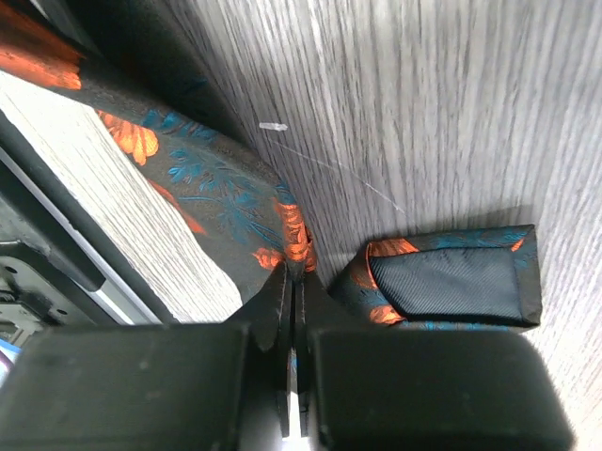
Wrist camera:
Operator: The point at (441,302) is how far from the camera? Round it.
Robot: 15 cm
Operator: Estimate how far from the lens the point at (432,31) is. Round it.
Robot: 9 cm
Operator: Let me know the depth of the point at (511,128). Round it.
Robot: 10 cm
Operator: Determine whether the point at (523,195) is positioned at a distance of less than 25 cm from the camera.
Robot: Yes
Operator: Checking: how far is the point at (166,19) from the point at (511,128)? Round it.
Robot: 10 cm
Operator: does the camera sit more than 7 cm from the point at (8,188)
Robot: Yes
